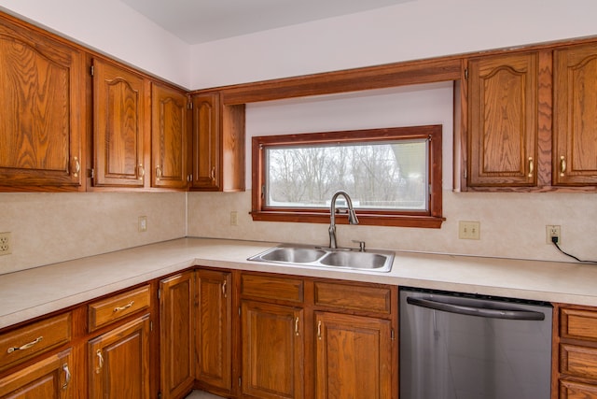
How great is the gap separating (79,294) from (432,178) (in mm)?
2074

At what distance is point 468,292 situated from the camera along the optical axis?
1491 millimetres

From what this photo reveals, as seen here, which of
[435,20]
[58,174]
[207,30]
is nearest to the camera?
[58,174]

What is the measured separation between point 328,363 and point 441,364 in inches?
22.7

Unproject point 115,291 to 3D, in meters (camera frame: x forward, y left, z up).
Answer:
(1.51, 0.87, -0.43)

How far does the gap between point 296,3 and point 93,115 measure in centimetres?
133

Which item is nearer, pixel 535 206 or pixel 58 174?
pixel 58 174

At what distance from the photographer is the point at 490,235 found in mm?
2021

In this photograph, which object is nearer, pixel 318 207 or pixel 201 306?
pixel 201 306

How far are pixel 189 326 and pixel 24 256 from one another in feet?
3.18

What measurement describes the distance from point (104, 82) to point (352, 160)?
166 cm

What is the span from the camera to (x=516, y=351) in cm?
142

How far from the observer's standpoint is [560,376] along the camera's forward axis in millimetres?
1378

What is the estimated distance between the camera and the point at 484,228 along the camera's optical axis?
2.03m

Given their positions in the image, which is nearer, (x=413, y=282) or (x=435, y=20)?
(x=413, y=282)

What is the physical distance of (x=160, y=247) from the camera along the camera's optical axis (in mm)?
2375

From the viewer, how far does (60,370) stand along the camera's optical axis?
1.29m

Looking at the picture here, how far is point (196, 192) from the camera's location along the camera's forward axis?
258 centimetres

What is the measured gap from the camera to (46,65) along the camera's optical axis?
1515 millimetres

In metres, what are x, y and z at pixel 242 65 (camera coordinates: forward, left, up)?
(2.33, 0.41, 0.98)

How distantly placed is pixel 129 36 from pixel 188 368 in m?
2.10

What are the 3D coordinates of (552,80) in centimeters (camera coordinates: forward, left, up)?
(165, -132, 61)

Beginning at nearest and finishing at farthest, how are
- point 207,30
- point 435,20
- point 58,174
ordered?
1. point 58,174
2. point 435,20
3. point 207,30
